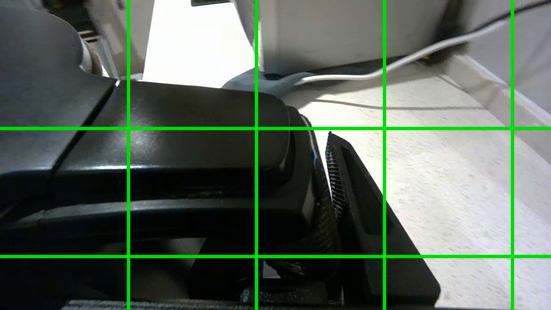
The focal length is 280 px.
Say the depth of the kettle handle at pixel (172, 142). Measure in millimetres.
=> In this image, the depth of the kettle handle at pixel (172, 142) is roughly 59 mm.
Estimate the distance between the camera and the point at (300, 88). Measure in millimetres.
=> Measured from the camera, the point at (300, 88) is 502 mm away.
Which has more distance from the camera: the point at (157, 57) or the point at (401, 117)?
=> Comparing how far the point at (401, 117) and the point at (157, 57) are from the camera, the farther is the point at (157, 57).
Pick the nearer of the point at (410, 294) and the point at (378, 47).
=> Out of the point at (410, 294) and the point at (378, 47), closest to the camera is the point at (410, 294).
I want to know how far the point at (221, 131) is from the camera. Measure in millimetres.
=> The point at (221, 131) has a depth from the camera of 63 mm.
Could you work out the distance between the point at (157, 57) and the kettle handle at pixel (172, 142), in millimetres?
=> distance from the point at (157, 57) to the kettle handle at pixel (172, 142) is roughly 625 mm
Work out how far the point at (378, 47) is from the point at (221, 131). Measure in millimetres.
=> The actual distance between the point at (378, 47) and the point at (221, 131) is close to 523 mm.
